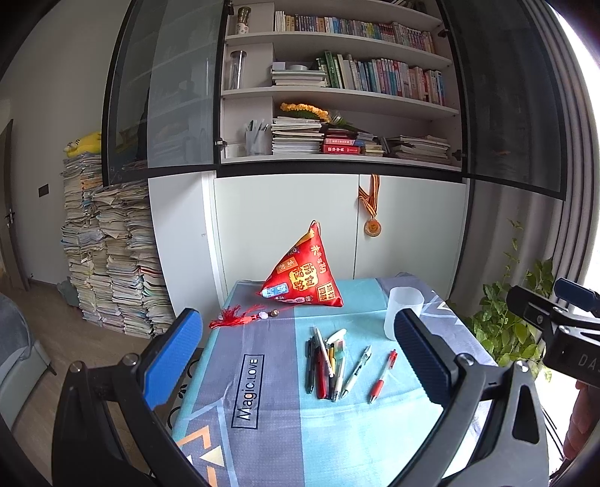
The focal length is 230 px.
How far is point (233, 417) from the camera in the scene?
0.846 ft

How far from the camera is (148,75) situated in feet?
1.124

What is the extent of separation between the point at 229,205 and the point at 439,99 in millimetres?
1085

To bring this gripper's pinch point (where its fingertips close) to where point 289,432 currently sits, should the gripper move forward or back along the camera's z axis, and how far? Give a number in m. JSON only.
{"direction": "forward", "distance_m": 0.111}

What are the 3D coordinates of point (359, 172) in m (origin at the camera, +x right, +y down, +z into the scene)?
(0.213, -0.264, 0.792)

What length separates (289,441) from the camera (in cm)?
22.8

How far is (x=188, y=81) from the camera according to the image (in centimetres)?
54.2

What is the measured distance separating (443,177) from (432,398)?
987 millimetres

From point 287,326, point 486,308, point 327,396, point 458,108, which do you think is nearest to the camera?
point 327,396

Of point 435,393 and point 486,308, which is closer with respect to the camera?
point 435,393

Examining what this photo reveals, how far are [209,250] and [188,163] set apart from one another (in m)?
0.328

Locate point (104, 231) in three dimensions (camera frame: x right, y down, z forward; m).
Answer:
(-0.971, -0.065, 0.828)

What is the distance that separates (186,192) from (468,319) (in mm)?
1128

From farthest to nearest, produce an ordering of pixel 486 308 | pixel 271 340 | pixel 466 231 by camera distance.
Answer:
pixel 466 231
pixel 486 308
pixel 271 340

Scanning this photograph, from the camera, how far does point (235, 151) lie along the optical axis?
814 millimetres

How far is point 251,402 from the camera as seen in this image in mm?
290

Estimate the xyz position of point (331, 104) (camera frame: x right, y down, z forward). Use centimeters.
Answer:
(13.4, -61.6, 87.1)

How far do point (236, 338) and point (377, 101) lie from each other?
3.149ft

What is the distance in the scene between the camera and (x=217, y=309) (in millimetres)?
863

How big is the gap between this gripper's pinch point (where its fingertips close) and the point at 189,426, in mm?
297

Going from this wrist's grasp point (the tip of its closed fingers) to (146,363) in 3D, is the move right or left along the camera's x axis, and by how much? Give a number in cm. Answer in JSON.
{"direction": "left", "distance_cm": 5.7}

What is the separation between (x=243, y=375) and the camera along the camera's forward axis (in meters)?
0.345

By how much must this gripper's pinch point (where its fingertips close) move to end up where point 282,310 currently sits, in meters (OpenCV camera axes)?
(-0.045, 0.124, 0.408)

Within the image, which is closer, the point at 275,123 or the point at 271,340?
the point at 271,340

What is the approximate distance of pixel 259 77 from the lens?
0.715 m

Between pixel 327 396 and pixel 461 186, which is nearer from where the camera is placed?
pixel 327 396

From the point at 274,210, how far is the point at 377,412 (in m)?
0.692
